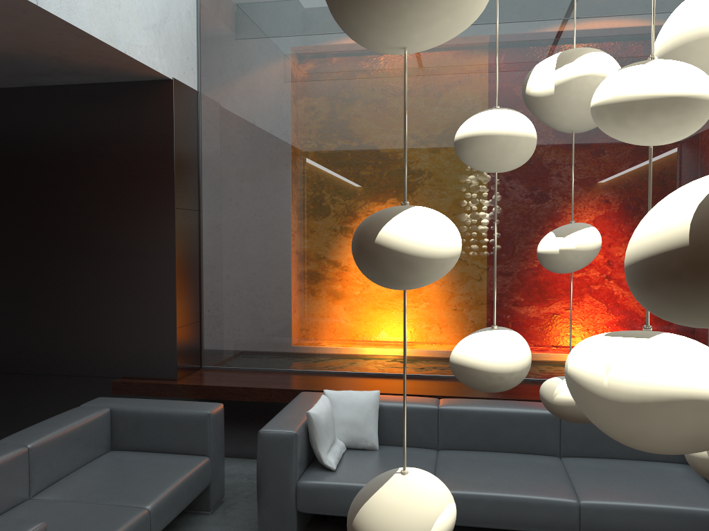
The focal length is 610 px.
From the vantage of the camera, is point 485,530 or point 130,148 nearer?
point 485,530

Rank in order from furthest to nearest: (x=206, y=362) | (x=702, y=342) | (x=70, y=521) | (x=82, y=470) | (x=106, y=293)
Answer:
(x=206, y=362) > (x=106, y=293) > (x=702, y=342) > (x=82, y=470) > (x=70, y=521)

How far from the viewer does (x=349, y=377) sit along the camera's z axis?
5.06 metres

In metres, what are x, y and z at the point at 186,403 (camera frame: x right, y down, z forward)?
(-1.09, 0.90, 3.99)

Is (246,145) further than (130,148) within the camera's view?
Yes

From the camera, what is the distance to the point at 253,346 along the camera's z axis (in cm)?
531

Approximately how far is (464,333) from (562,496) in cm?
189

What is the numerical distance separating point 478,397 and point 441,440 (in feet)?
1.93

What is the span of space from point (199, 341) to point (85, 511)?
7.83 feet

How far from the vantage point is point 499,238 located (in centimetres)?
490

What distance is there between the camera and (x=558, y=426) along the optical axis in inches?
151

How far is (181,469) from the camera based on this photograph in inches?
141

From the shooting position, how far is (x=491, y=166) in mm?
580

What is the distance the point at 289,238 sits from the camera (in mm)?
5211

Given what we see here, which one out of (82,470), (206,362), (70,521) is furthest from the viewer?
(206,362)

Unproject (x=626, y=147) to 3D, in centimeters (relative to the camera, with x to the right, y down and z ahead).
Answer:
(208, -90, 470)

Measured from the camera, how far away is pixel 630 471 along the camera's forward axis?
3532 mm

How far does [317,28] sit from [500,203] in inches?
82.3

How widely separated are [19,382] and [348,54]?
391 centimetres

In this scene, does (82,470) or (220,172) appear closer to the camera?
(82,470)

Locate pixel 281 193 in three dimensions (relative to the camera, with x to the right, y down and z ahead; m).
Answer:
(-0.62, -0.61, 5.21)

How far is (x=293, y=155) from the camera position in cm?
517

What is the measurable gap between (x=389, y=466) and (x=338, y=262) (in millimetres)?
1974
